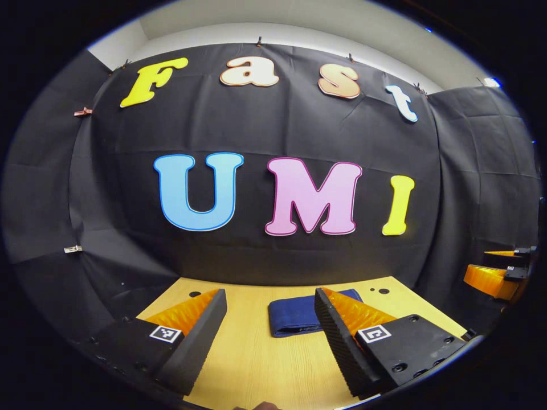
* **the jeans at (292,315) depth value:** 51.5 centimeters
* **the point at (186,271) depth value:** 69.7 centimeters
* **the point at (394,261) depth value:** 71.5 centimeters
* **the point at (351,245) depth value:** 68.3 centimeters
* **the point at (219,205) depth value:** 62.4 centimeters
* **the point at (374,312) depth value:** 8.9 centimeters
